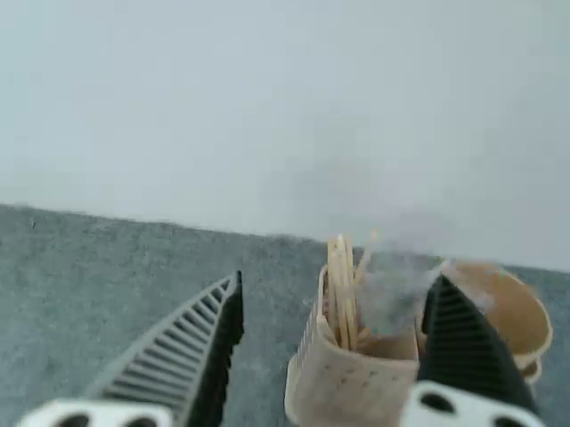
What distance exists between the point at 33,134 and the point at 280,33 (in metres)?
0.31

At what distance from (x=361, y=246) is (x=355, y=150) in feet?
0.49

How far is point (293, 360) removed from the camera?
38.9 cm

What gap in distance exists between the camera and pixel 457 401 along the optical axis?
7.2cm

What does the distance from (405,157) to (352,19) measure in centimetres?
15.6

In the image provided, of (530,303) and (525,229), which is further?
(525,229)

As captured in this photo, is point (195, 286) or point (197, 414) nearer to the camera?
point (197, 414)

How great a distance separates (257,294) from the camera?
44.1cm

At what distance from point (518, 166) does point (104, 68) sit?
0.43 metres

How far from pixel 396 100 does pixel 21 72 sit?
0.37m

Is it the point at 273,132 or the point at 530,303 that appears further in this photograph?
the point at 273,132

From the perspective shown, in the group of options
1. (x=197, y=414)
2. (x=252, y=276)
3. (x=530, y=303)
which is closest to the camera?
(x=197, y=414)

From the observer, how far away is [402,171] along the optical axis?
0.44 meters

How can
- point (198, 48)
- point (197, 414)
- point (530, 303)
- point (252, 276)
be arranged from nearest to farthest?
point (197, 414)
point (530, 303)
point (198, 48)
point (252, 276)

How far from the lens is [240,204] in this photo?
19.61 inches

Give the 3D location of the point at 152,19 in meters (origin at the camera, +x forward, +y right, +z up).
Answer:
(0.350, -0.114, 0.171)

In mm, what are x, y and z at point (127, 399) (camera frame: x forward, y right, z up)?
(76, -30, -35)

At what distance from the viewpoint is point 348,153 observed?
0.43 meters

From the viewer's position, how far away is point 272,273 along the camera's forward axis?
462 millimetres

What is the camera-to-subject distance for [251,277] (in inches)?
17.87

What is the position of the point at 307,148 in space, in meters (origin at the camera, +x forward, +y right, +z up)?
(0.431, 0.025, 0.073)

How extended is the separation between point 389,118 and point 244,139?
15.1cm

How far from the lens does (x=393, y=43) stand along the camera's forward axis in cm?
34.4
